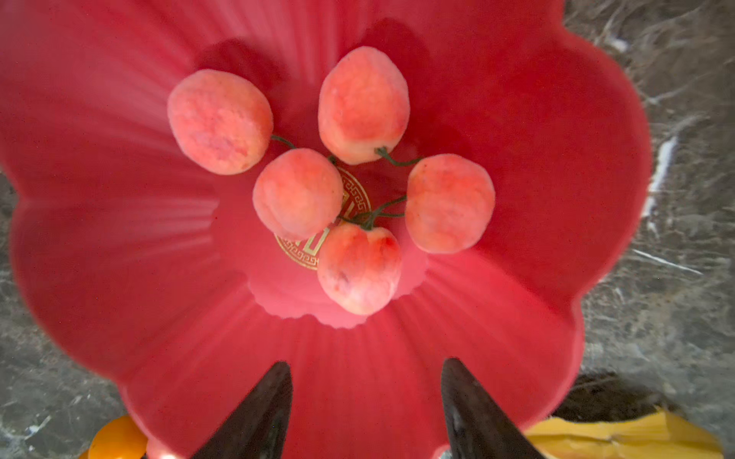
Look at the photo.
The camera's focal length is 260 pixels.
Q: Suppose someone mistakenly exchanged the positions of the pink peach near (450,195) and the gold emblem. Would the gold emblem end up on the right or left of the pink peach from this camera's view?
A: Right
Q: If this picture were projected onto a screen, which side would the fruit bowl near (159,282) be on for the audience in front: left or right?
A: Left
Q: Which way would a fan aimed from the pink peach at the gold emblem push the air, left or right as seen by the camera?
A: Left
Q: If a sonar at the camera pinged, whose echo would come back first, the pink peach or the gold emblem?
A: The pink peach
